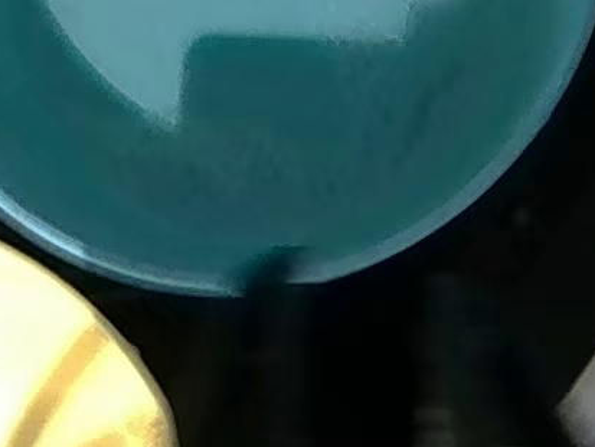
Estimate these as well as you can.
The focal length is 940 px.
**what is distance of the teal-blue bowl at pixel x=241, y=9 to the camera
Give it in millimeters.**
181

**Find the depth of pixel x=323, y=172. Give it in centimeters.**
17.8

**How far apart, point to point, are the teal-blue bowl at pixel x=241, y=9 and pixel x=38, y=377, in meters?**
0.080

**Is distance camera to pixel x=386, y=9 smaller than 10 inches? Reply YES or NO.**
YES

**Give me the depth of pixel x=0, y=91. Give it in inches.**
6.7

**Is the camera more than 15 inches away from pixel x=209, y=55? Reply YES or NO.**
NO

